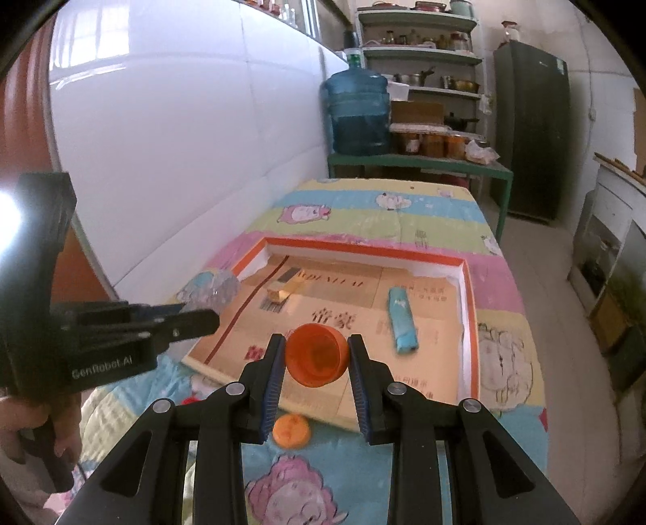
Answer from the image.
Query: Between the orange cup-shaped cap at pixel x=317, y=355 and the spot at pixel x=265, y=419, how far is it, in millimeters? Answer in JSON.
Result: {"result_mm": 46}
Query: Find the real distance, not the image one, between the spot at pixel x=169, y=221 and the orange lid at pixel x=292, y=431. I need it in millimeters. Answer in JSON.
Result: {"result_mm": 337}
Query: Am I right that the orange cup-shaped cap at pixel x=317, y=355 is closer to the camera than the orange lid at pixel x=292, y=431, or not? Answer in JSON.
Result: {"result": true}
